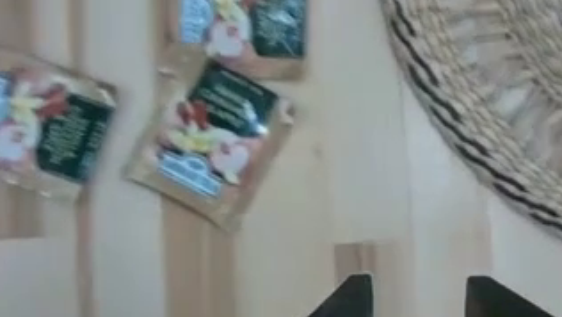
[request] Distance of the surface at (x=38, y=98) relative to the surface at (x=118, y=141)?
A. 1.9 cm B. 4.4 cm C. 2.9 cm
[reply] B
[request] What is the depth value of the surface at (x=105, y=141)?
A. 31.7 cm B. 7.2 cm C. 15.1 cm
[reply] A
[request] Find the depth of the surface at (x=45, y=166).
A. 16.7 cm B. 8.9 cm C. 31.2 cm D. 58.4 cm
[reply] C
